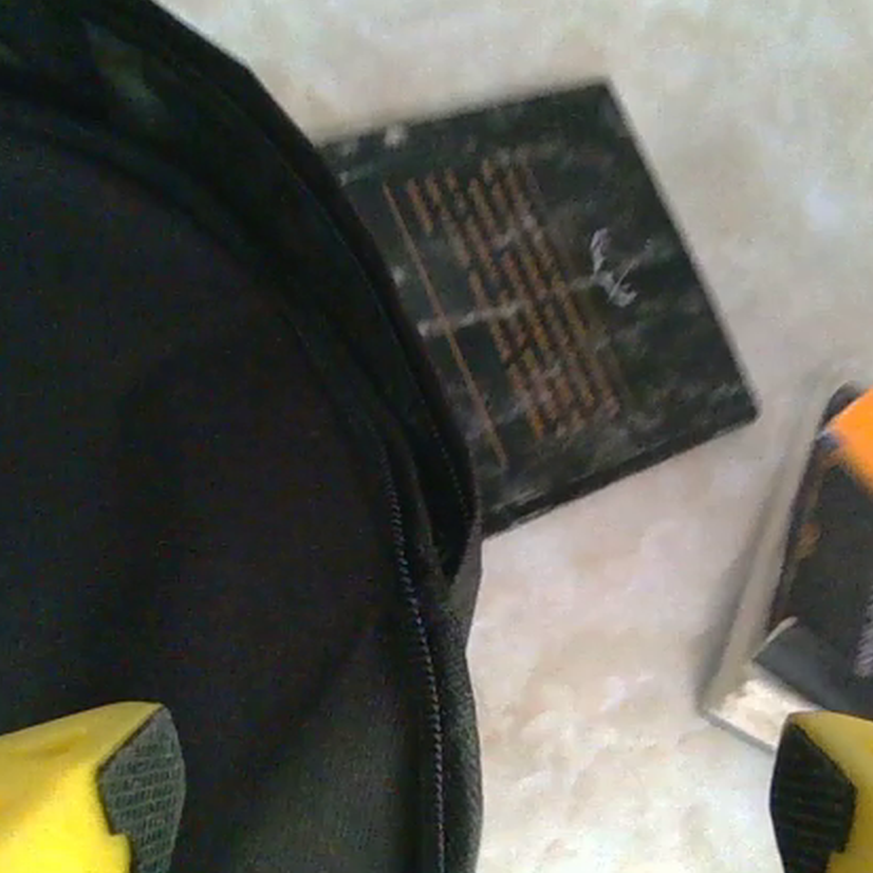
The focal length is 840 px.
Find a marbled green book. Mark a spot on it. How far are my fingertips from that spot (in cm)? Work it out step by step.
Where the fingertips would meet: pixel (477, 750), depth ≈ 9.4 cm
Marbled green book: pixel (537, 324), depth ≈ 29.0 cm
Ahead = object depth - fingertip depth = 29.0 - 9.4 = 19.6 cm
Right of the fingertips ≈ 2.3 cm
Down from the fingertips ≈ -7.7 cm
Total distance = √(ahead² + right² + down²) = √(19.6² + 2.3² + (-7.7)²) = 21.2 cm
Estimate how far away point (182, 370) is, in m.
0.248
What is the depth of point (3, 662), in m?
0.221
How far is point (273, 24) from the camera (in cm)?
30.7
